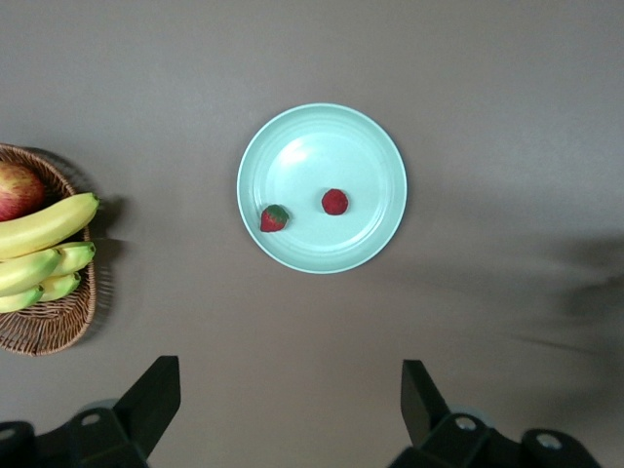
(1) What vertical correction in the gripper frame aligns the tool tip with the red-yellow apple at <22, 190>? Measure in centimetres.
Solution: The gripper's vertical error to the red-yellow apple at <22, 190>, expressed in its own frame, is 9 cm up.
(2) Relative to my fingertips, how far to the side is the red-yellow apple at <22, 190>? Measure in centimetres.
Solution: About 33 cm to the left.
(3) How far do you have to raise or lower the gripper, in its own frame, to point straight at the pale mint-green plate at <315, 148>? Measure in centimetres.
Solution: The up/down move of the end effector in its own frame that lines it up with the pale mint-green plate at <315, 148> is 14 cm up.
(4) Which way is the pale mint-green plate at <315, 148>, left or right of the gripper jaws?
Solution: Easy: right.
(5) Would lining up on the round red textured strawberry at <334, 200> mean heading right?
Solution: yes
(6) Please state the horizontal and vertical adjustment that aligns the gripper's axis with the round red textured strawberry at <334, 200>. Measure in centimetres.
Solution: It's 3 cm to the right and 8 cm up.
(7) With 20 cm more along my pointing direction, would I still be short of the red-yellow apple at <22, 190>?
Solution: yes
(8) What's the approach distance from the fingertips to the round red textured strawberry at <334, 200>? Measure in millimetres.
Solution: 287 mm more.
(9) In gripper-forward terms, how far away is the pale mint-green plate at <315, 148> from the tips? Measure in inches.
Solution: Estimated 12 in.
